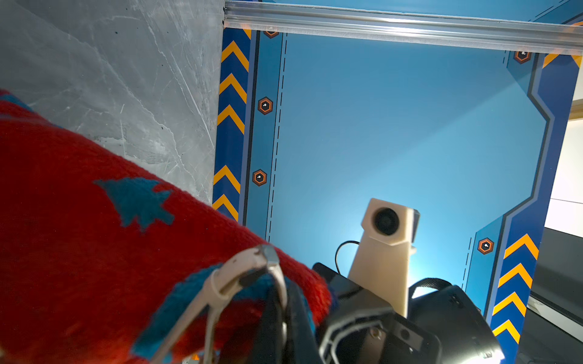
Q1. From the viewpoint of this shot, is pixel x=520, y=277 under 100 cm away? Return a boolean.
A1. True

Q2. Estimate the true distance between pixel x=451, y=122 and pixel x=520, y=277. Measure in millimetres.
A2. Approx. 474 mm.

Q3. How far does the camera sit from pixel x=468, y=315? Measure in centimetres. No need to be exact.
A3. Approx. 18 cm.

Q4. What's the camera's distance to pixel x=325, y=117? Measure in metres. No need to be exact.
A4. Approx. 0.58 m.

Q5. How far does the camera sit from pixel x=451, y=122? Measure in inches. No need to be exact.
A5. Approx. 22 in.

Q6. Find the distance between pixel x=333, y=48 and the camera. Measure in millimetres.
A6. Approx. 568 mm.

